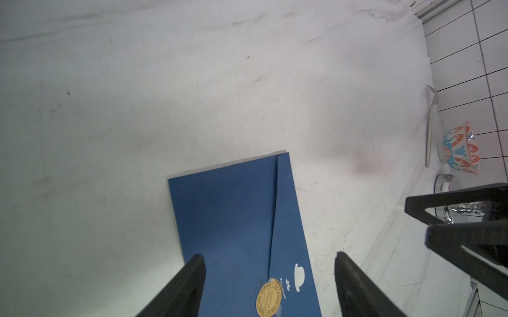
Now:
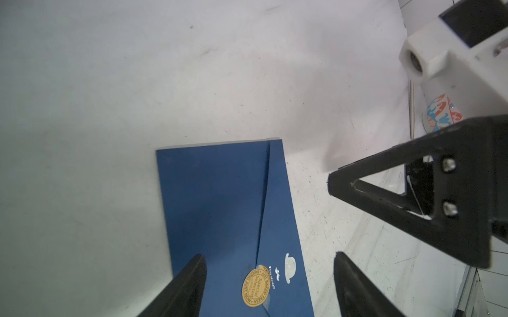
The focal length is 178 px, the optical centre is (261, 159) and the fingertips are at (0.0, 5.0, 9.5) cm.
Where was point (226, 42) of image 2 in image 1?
[274, 70]
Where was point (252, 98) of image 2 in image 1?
[292, 122]
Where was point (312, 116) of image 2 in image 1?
[340, 140]
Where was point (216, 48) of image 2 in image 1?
[266, 76]
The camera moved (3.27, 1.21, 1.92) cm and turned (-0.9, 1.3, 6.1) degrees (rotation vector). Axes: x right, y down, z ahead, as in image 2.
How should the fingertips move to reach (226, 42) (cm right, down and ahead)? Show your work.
Same point in image 1: (274, 70)
Lens distortion: small
Corrected for the turn = (274, 70) rotated by (0.9, -1.3, -6.1) degrees = (260, 66)
Disparity in x = 260 - 226 = 34 px
Pixels from centre = 260 - 261 = -1 px
Depth = (focal length * move right - pixels from centre * move ahead) / disparity = (178 * 3.27 - (-1) * 1.92) / 34 = (582.06 - (-1.92)) / 34 = 583.98 / 34 = 17.2 cm
Right of the camera: about -3.5 cm
Down from the camera: about -10.6 cm
From the fingertips = (right, down, depth) - fingertips = (-3.5, -10.6, 17.2) - (0.0, 5.0, 9.5) = (-3.5, -15.6, 7.7) cm
Between the fingers? no
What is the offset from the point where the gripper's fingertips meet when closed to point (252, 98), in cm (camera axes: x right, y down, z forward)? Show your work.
Same point in image 1: (292, 122)
Lens distortion: small
Corrected for the turn = (292, 122) rotated by (0.9, -1.3, -6.1) degrees = (284, 116)
Disparity in x = 284 - 252 = 32 px
Pixels from centre = 284 - 261 = 23 px
Depth = (focal length * move right - pixels from centre * move ahead) / disparity = (178 * 3.27 - 23 * 1.92) / 32 = (582.06 - 44.16) / 32 = 537.9 / 32 = 16.8 cm
Right of the camera: about -0.9 cm
Down from the camera: about -5.4 cm
From the fingertips = (right, down, depth) - fingertips = (-0.9, -5.4, 16.8) - (0.0, 5.0, 9.5) = (-0.9, -10.4, 7.3) cm
Between the fingers? no
